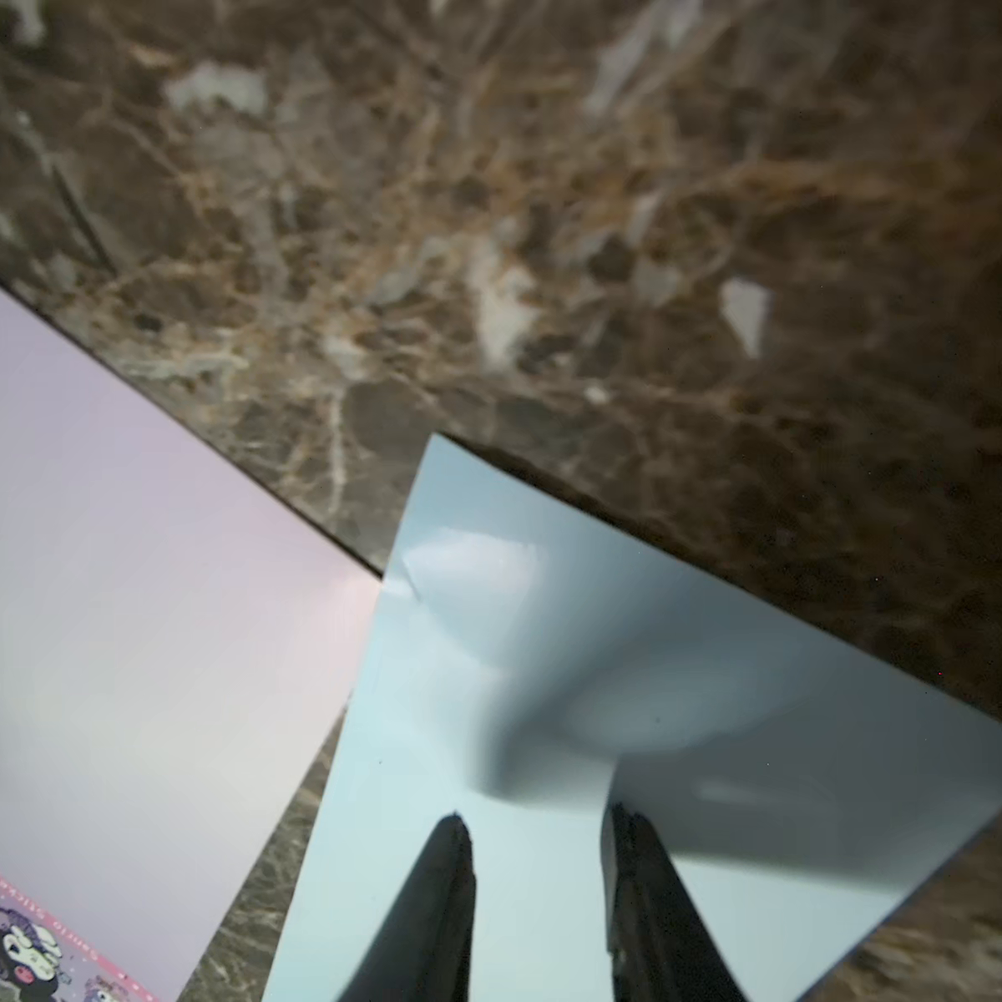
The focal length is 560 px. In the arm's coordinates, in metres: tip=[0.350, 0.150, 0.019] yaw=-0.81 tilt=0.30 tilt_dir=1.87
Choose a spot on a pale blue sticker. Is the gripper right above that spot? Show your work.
Pale blue sticker: pixel (653, 661)
Going straight down, the gripper lands at: (547, 805)
Error right in the image ≈ 0.017 m
Error up in the image ≈ 0.031 m
Image right, in the arm's axes = (cos(yaw), sin(yaw)) = (cos(-0.81), sin(-0.81)) = (0.689, -0.724)
Image up, in the arm's axes = (-sin(yaw), cos(yaw)) = (0.724, 0.689)
Move = error right · image right + error up · image up = 0.017 · (0.689, -0.724) + 0.031 · (0.724, 0.689) = (0.034, 0.009) m
New position = tip + move = (0.350, 0.150) + (0.034, 0.009) = (0.384, 0.159) m
Distance to move = √(0.034² + 0.009²) = 0.035 m
Lined up (within 0.02 m)? 0.035 ≥ 0.02, so no
